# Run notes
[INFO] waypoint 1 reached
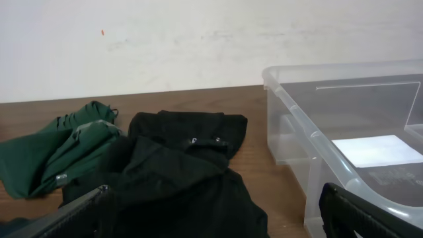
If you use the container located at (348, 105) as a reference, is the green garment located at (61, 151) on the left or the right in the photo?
Left

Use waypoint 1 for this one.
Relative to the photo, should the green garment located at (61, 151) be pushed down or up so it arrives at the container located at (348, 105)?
Up

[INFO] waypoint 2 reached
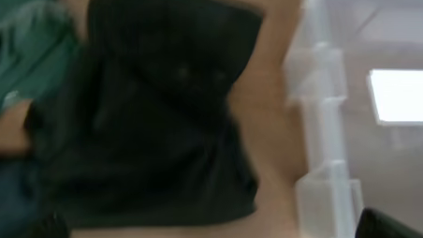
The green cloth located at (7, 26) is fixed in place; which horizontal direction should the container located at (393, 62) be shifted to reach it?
Left

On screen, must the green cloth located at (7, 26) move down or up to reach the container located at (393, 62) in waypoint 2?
Down

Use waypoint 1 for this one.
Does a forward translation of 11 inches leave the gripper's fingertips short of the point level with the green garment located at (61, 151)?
No

